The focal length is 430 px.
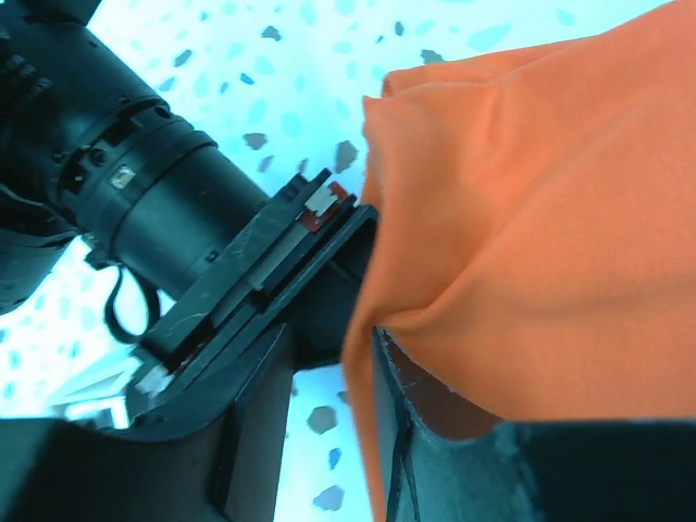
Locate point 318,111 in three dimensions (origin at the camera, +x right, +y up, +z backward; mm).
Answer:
(-22, 93, -256)

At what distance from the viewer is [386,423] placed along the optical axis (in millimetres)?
95

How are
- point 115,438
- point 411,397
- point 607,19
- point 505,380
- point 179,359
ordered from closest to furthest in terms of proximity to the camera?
point 115,438, point 411,397, point 179,359, point 505,380, point 607,19

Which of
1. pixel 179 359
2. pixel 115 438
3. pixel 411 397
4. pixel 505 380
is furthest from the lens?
pixel 505 380

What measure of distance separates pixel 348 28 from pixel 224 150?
111mm

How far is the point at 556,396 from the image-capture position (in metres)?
0.158

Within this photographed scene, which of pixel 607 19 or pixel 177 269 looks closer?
pixel 177 269

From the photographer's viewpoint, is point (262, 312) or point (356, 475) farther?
point (356, 475)

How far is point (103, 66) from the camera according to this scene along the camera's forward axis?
14.4 centimetres

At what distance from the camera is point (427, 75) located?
199 mm

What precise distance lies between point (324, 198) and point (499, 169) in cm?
7.5

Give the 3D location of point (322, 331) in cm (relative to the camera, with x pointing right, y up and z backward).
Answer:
(-1.2, -2.5, -16.1)

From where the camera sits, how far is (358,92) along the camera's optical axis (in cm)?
24.6

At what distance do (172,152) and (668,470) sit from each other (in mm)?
151

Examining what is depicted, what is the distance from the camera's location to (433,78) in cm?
19.7

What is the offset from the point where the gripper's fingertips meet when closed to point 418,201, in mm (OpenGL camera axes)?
(32, 48, -12)

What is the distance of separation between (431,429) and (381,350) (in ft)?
0.171

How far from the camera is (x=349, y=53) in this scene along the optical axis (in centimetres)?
25.2

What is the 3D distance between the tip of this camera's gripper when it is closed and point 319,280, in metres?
0.021

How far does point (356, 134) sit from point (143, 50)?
21.8cm

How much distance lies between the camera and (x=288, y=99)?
267 mm

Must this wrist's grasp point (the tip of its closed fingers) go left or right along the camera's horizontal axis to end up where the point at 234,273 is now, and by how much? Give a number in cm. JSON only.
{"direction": "left", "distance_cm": 3.1}

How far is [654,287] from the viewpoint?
0.485ft

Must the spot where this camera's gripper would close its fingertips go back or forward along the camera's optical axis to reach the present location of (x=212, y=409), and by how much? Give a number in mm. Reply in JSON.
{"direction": "back", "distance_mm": 70}

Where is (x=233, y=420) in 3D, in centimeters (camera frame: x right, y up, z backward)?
(-2.1, -2.7, -7.3)

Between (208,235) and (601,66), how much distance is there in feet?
0.534
